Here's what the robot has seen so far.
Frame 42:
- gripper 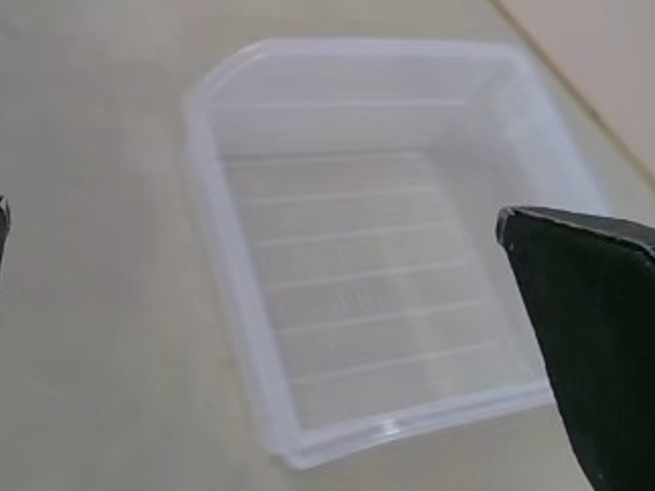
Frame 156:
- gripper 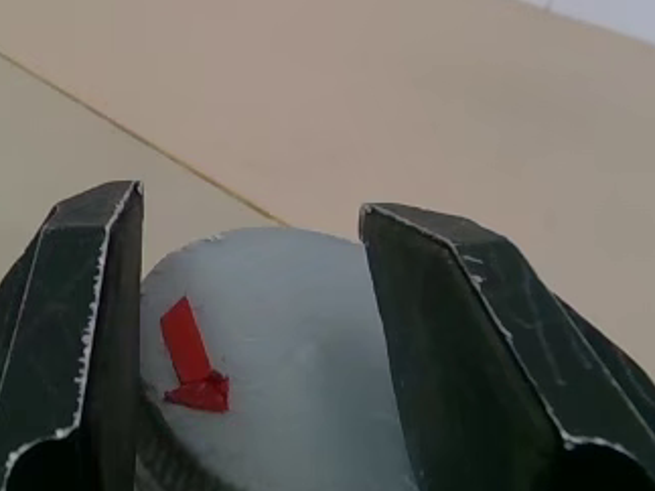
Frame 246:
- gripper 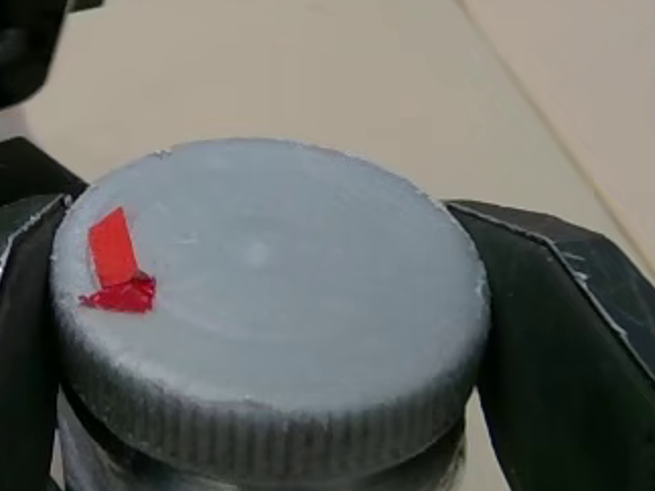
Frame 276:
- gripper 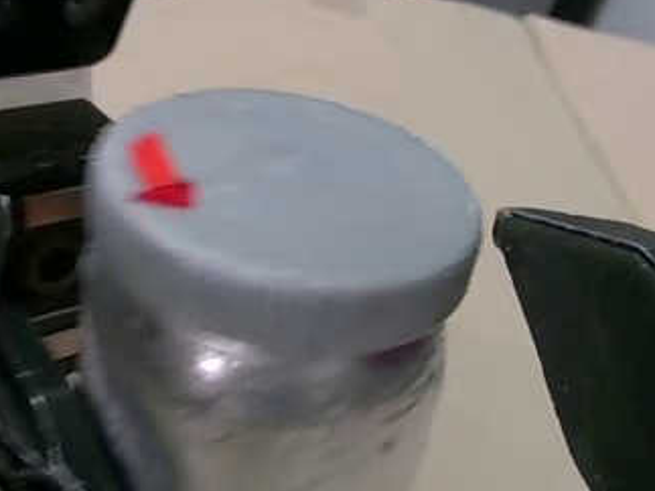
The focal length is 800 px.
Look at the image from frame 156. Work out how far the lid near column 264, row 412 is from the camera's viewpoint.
About 3.7 in.

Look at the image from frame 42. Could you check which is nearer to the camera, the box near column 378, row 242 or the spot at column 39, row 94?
The nearer one is the spot at column 39, row 94.

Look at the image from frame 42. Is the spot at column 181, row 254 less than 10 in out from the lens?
Yes

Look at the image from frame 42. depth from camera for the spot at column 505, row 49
It's about 9.6 in away.

